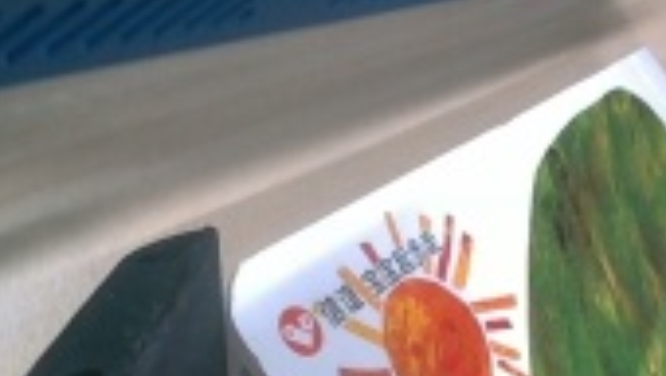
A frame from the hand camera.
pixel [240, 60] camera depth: 0.16 meters
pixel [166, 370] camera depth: 0.08 meters
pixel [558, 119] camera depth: 0.19 meters
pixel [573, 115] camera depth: 0.20 meters
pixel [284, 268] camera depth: 0.11 meters
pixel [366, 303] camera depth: 0.12 meters
